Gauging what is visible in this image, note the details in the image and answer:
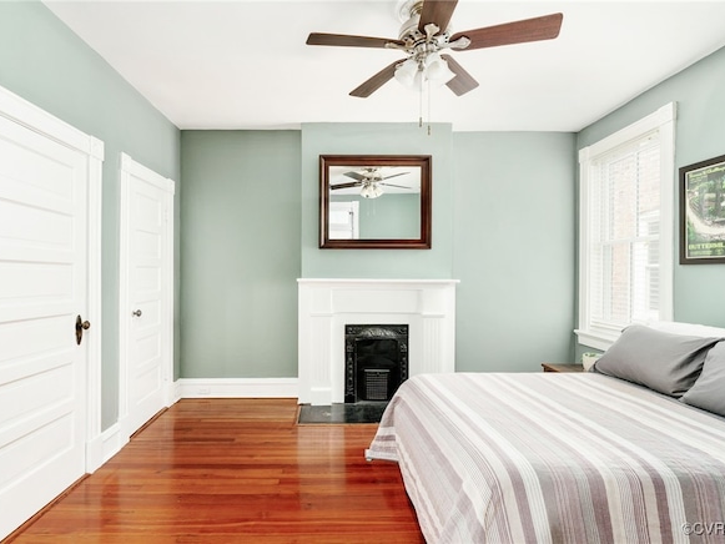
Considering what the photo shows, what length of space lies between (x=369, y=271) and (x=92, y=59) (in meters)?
2.57

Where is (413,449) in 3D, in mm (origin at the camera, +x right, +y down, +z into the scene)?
(241, 837, 2030)

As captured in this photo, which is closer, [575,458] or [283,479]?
[575,458]

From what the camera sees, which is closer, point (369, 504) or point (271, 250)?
point (369, 504)

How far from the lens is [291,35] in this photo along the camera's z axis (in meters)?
2.47

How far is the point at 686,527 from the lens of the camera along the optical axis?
127 centimetres

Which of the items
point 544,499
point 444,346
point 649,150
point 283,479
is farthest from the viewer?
point 444,346

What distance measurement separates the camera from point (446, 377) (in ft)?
8.16

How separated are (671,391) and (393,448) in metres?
1.49

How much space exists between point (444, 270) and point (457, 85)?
1863mm

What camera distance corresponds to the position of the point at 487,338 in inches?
169

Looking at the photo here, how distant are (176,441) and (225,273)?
1.65m

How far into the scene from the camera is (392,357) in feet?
13.2

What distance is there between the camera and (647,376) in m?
2.24

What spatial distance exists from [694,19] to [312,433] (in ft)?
11.4

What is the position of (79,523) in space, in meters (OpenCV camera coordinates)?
(-1.36, 1.21, 2.06)

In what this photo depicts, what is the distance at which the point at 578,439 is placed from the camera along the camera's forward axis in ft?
5.04

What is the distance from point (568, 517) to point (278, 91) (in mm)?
3146

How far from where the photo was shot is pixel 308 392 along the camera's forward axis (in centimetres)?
391

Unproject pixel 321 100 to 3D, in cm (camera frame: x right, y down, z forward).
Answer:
(-33, -137, 344)

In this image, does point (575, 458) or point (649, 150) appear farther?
point (649, 150)

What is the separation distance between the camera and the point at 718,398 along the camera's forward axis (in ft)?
6.01

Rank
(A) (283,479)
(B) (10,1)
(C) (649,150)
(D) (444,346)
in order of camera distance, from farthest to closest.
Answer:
(D) (444,346) > (C) (649,150) > (A) (283,479) > (B) (10,1)
